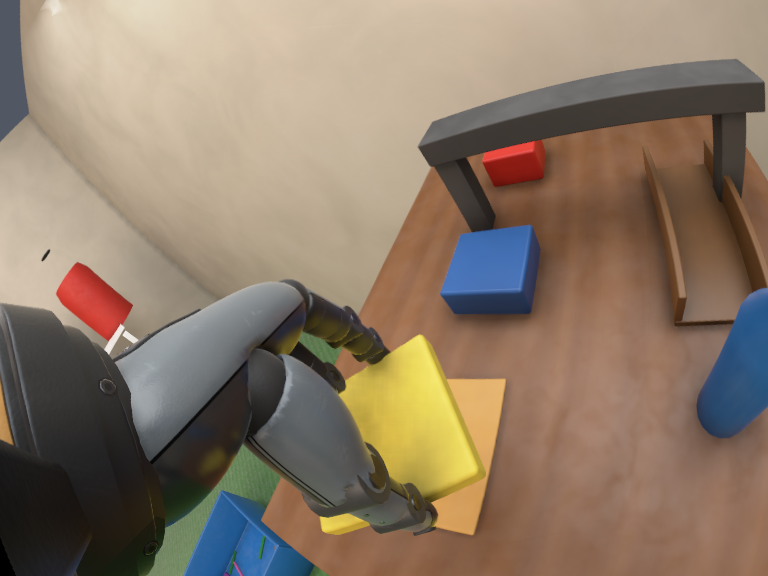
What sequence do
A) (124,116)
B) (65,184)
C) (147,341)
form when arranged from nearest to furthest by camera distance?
(147,341) < (124,116) < (65,184)

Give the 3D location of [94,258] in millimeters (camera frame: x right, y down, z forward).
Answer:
(-2175, -222, 1874)

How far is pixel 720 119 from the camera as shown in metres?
0.166

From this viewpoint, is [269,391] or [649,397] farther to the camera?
[649,397]

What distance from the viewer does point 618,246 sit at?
29.0cm

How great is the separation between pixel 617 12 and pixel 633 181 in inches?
13.55

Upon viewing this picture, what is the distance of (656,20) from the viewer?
0.303 m

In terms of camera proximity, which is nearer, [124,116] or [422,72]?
[422,72]

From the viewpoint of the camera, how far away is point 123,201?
5.974 feet

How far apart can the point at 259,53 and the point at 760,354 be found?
985 mm

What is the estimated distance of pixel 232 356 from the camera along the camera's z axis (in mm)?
73

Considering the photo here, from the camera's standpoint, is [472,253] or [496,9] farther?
[496,9]

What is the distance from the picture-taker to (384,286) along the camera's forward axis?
1.550 ft

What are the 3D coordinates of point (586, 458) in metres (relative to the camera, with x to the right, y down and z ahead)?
(0.152, 0.128, 0.199)

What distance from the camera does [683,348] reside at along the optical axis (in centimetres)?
19.5

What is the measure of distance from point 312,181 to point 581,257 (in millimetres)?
889

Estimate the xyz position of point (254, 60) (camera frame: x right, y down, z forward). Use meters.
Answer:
(-0.335, -0.589, 0.691)

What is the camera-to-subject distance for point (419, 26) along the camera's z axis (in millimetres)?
515

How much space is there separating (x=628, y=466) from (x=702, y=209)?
269 millimetres

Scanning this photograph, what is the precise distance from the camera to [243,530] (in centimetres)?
120.5

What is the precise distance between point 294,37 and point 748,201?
0.873 meters

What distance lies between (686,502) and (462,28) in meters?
0.730

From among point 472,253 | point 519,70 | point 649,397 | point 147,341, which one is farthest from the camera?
point 519,70
